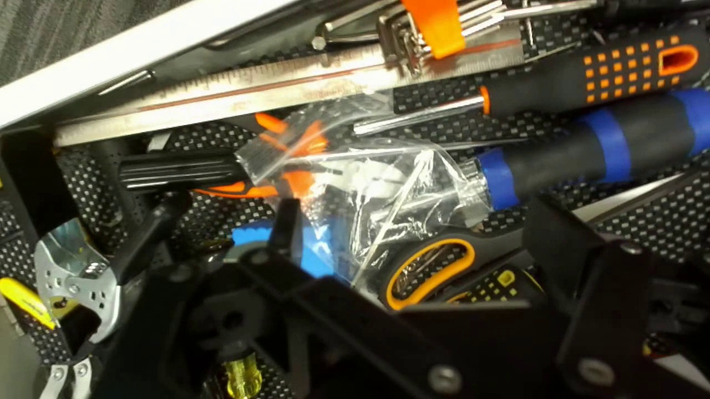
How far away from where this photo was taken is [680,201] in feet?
0.89

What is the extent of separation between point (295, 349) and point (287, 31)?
0.652ft

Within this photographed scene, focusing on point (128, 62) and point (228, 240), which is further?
point (228, 240)

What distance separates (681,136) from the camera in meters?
0.23

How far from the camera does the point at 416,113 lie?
255mm

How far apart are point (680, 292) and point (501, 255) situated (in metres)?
0.17

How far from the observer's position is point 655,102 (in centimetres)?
23.0

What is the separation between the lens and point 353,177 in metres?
0.26

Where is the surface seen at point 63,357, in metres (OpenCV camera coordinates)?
(-0.221, 0.118, 0.307)

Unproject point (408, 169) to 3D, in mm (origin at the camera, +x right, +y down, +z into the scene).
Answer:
(33, -20, 258)

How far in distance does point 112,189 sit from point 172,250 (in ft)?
0.18

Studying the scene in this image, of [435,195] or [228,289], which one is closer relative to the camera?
[228,289]

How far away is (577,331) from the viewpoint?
0.246 feet

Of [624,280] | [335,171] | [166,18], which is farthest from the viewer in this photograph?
[335,171]

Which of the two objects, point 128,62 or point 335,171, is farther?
point 335,171

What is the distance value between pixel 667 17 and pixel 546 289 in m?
0.18

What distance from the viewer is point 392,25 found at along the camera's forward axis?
0.780ft

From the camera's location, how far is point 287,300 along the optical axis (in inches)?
3.70

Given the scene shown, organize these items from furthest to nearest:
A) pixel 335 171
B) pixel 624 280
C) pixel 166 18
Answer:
pixel 335 171
pixel 166 18
pixel 624 280

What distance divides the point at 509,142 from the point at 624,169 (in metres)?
0.07

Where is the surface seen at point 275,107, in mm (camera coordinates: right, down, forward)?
(-51, -59, 252)

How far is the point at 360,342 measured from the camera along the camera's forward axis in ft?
0.25

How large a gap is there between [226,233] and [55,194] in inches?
4.18
